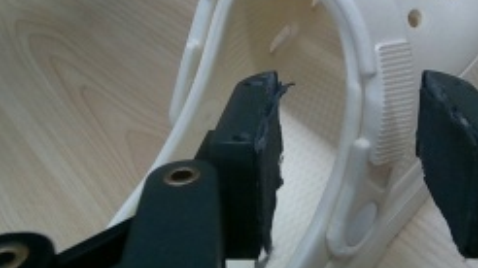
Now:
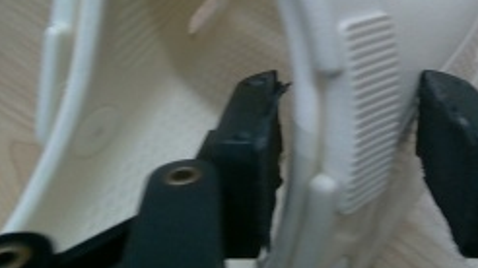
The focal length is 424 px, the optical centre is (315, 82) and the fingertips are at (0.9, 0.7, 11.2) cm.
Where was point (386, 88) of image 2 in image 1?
[405, 93]
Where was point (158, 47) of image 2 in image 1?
[249, 60]
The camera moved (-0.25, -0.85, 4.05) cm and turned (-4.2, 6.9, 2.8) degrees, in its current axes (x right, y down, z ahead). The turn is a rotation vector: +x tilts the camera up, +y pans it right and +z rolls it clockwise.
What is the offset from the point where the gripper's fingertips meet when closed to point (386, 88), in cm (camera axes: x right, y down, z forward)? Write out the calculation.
Match in image 1: (405, 93)
Lens distortion: small
Corrected for the turn = (405, 93) rotated by (4.2, -6.9, -2.8) degrees = (352, 59)
Disparity in x = 352 - 386 = -34 px
Pixels from centre = 352 - 315 = 37 px
Depth = (focal length × move right - pixels from centre × move ahead) / disparity = (424 × (-0.25) - 37 × 4.05) / (-34) = (-106 - 149.85) / (-34) = -255.85 / (-34) = 7.5 cm
Right of the camera = (x - centre x) × depth / focal length = (386 - 315) × 7.5 / 424 = 1.3 cm
Down from the camera = (y - centre y) × depth / focal length = (88 - 82) × 7.5 / 424 = 0.1 cm
Offset = (right, down, depth) - fingertips = (1.3, 0.1, 7.5) - (0.9, 0.7, 11.2) = (0.4, -0.6, -3.7) cm
Between the fingers? maybe
